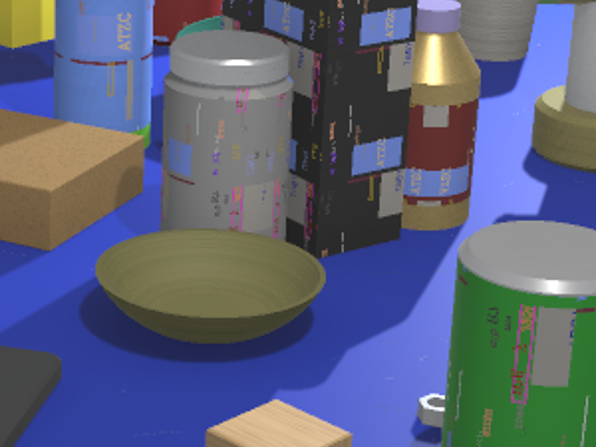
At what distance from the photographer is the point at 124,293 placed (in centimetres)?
96.9

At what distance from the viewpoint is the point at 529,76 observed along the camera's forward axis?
4.632ft

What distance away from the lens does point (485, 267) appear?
77.1cm

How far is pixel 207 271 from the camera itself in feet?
3.303

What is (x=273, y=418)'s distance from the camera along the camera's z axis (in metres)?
0.783

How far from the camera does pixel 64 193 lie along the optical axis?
1.050m

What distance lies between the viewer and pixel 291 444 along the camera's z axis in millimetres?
763

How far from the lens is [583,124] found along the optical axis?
120.6 centimetres

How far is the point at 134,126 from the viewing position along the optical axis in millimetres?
1202
